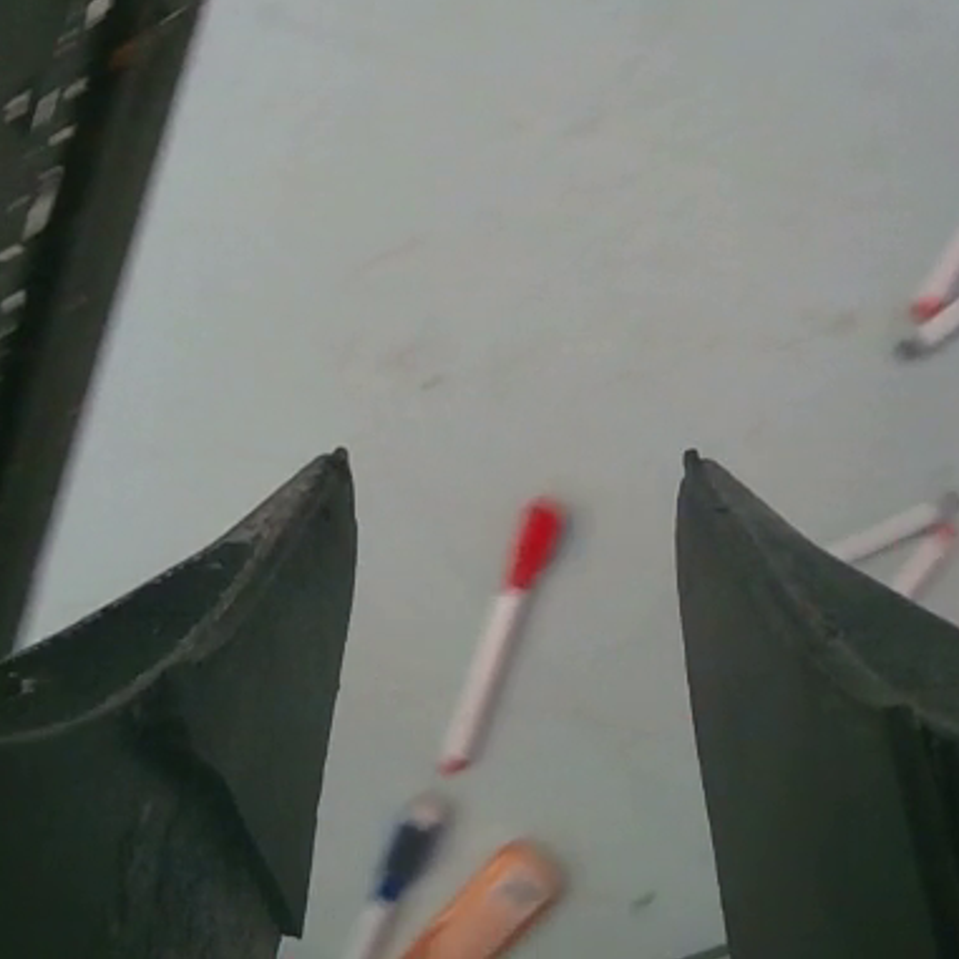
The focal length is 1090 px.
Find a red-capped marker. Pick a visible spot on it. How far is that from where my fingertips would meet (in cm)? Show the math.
Where the fingertips would meet: at (513, 481), depth ~ 14.9 cm
Red-capped marker: at (542, 519), depth ~ 40.1 cm
Forward = object depth - fingertip depth = 40.1 - 14.9 = 25.2 cm
Right of the fingertips ~ 0.8 cm
Down from the fingertips ~ 4.3 cm
Straight-line distance = sqrt(forward**2 + right**2 + down**2) = sqrt(25.2**2 + 0.8**2 + 4.3**2) = 25.6 cm
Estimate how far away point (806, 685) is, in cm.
8.4
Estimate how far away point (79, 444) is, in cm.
39.5
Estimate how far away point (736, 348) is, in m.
0.420
